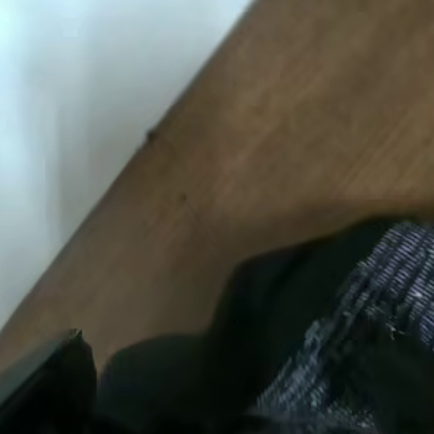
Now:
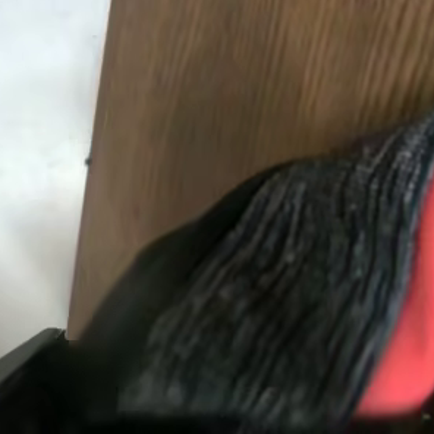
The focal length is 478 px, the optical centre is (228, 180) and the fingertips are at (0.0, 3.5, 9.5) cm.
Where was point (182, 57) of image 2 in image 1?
[298, 94]
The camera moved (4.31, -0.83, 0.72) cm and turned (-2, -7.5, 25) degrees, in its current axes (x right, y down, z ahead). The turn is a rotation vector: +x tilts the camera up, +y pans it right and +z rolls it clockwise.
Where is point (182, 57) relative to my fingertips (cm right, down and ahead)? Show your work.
Same point in image 1: (298, 94)
Lens distortion: small
Without the rotation = (298, 94) rotated by (2, 7.5, -25) degrees = (314, 39)
Shift in x = 314 − 182 = 132 px
Pixels from centre = 314 − 228 = 86 px
Depth = (focal length × move right − pixels from centre × move ahead) ÷ shift = (478 × 4.31 − 86 × 0.72) ÷ 132 = (2060.18 − 61.92) ÷ 132 = 1998.26 ÷ 132 = 15.1 cm
Right of the camera = (x − centre x) × depth ÷ focal length = (182 − 228) × 15.1 ÷ 478 = -1.5 cm
Down from the camera = (y − centre y) × depth ÷ focal length = (57 − 180) × 15.1 ÷ 478 = -3.9 cm
From the fingertips = (right, down, depth) − fingertips = (-1.5, -3.9, 15.1) − (0.0, 3.5, 9.5) = (-1.5, -7.4, 5.6) cm
Between the fingers? no
